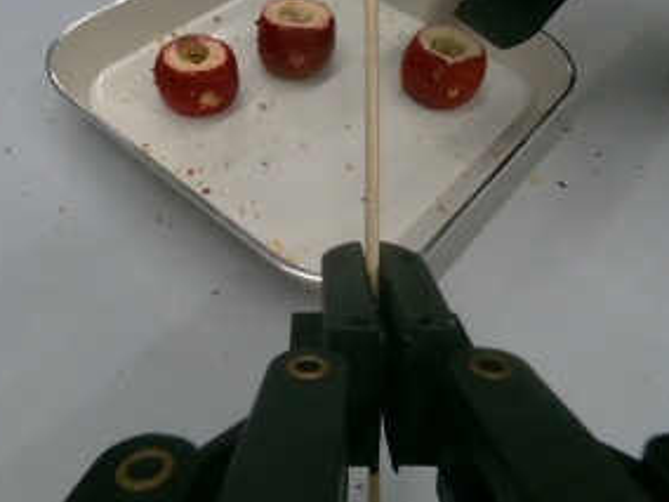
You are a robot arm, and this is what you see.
- How far is the point at 50,413 from where the picture was taken? Give it in m.
- 0.125 m
- How far off is the point at 149,234 from the point at 121,333? Give it in m.
- 0.033 m
- Distance between the point at 269,8 and the point at 118,316 please
Give it in m.
- 0.124 m
- I'd like to know how much farther the point at 269,8 is than the point at 118,316 from where the camera is. Give it in m.
- 0.048 m
- So how far away from us is the point at 168,76 in this picture? Give it in m.
- 0.169 m
- i need the depth for the point at 305,437
Give it in m.
- 0.055 m
- Looking at this photo, what's the depth of the point at 149,234? Give it in m.
- 0.156 m
